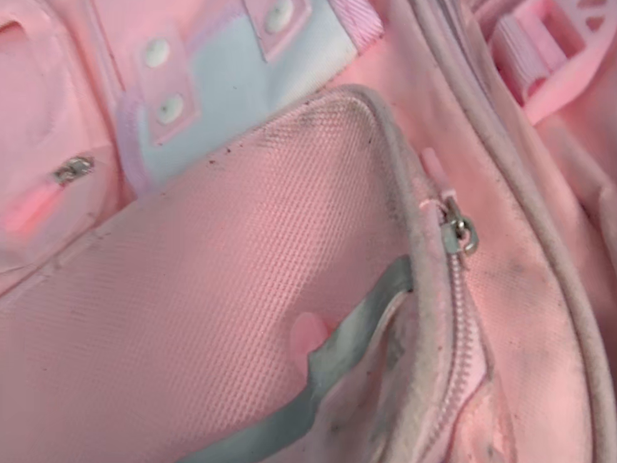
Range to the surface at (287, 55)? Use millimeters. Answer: 165 millimeters
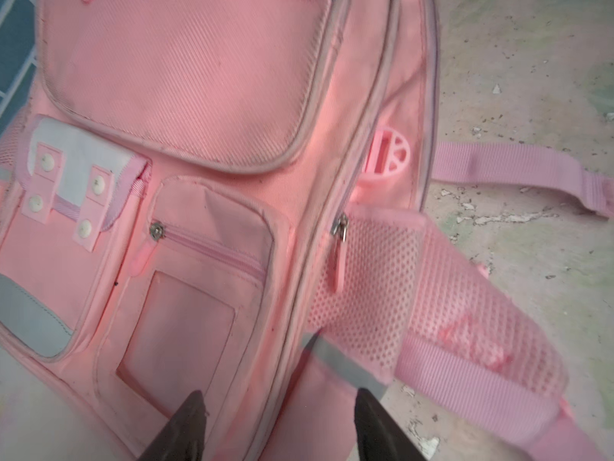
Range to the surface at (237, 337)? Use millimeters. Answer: 141 millimeters
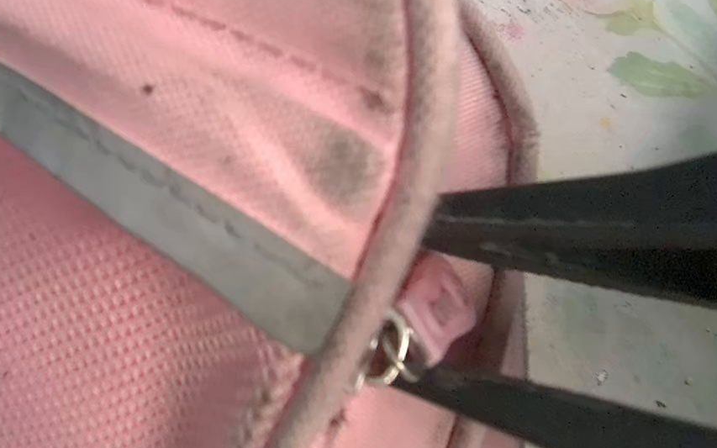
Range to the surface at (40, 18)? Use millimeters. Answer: 77 millimeters
